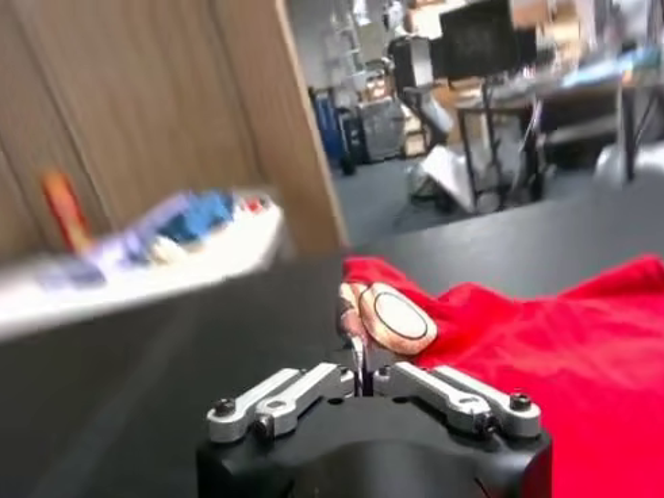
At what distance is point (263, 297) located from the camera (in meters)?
0.527

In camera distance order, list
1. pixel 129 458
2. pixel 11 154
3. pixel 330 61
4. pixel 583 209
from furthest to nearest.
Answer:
pixel 330 61, pixel 11 154, pixel 583 209, pixel 129 458

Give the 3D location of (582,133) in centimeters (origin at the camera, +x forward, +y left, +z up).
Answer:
(346.5, -197.0, 90.9)

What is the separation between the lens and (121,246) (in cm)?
83.2

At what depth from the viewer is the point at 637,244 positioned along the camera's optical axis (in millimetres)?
406

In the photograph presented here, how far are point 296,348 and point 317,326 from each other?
3.7 centimetres

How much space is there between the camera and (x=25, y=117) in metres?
1.361

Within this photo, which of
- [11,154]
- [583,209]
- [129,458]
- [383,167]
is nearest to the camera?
[129,458]

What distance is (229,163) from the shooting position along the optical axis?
1374mm

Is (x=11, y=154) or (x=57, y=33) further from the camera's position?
(x=11, y=154)

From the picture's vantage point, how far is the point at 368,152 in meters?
6.116

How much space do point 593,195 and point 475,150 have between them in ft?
10.057

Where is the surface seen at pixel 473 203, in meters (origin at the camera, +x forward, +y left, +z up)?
(3.110, -0.995, 0.316)

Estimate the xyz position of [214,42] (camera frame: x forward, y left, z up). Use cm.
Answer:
(126.9, 33.2, 58.2)

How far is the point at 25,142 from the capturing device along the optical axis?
1.435m

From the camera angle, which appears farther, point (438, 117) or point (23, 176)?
point (438, 117)

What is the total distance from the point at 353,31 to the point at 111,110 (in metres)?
6.104

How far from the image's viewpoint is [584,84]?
5.611 ft

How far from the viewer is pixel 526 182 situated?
2.162 metres

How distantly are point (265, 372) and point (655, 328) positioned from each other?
277 millimetres

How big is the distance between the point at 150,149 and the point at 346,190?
146.19 inches

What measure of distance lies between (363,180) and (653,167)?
3.165 m

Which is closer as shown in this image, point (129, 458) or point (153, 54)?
point (129, 458)
